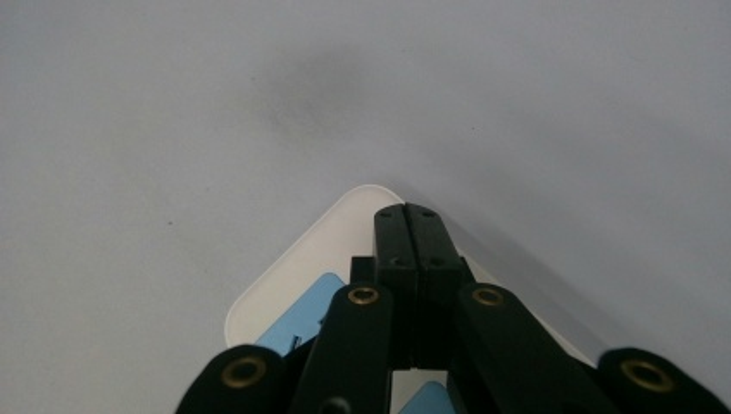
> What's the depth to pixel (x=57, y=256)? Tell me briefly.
Pixel (x=57, y=256) has a depth from the camera of 6.7 in.
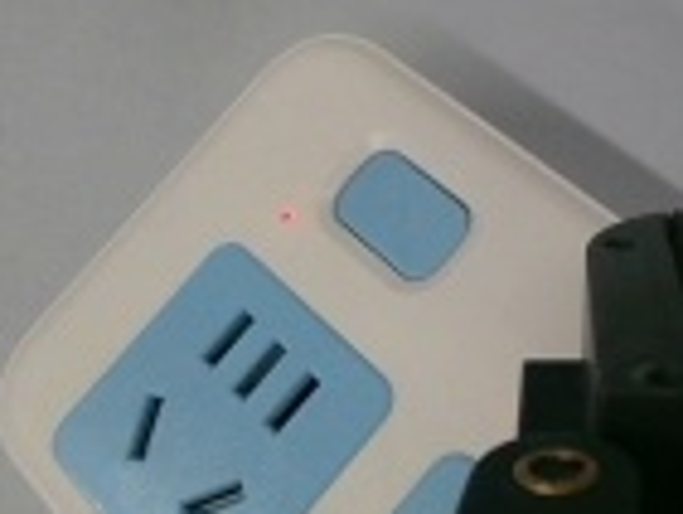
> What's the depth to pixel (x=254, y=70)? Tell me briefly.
Pixel (x=254, y=70) has a depth from the camera of 7.2 in.
